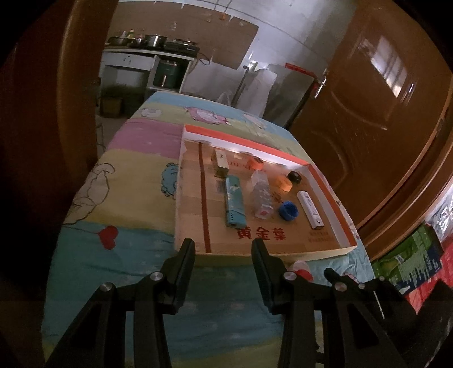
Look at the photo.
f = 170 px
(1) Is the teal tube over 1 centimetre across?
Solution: yes
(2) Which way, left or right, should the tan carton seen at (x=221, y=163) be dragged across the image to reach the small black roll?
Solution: right
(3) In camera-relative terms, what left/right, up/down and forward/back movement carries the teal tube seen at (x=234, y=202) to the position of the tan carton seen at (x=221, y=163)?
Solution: left by 1.7 centimetres, up by 5.7 centimetres, forward by 3.4 centimetres
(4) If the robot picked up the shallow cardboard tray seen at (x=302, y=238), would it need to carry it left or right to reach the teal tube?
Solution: left
